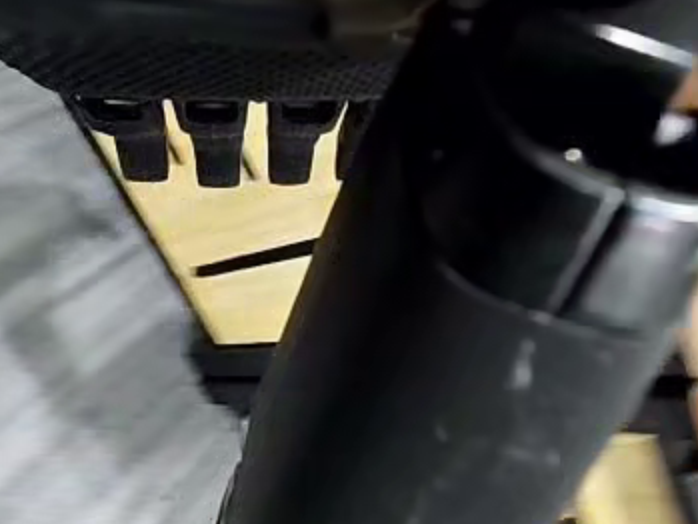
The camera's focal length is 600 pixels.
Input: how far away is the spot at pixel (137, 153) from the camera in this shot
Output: ~148 mm.
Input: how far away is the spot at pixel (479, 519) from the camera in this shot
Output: ~63 mm.
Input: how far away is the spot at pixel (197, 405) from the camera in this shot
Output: ~804 mm.
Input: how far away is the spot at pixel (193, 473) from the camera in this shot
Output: ~785 mm.
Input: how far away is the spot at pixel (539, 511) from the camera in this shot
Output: ~64 mm.
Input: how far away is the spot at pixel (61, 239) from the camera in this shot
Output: ~693 mm.
